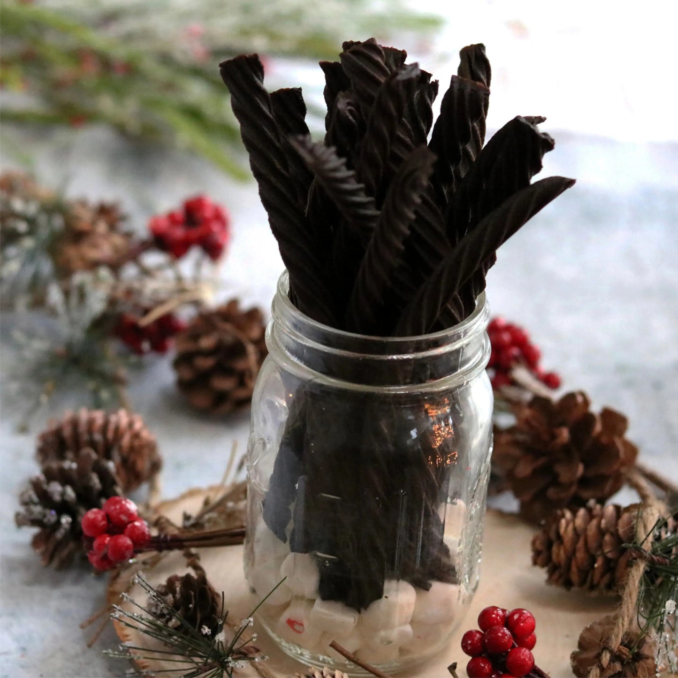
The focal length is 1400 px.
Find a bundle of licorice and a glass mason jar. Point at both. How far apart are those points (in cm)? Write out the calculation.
Bundle of licorice: at (379, 279), depth ≈ 44.0 cm
Glass mason jar: at (367, 485), depth ≈ 46.8 cm
Difference in the image plane ≈ 6.8 cm
Depth difference = 46.8 − 44.0 = 2.8 cm
Straight-line distance = √(difference in the image plane² + depth difference²) = √(6.8² + 2.8²) = 7.4 cm
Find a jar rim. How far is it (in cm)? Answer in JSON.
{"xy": [394, 340], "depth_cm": 45.3}
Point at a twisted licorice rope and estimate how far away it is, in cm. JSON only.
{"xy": [277, 182], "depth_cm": 46.3}
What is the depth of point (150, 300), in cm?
72.9
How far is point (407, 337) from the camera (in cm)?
45.5
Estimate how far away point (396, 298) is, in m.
0.465
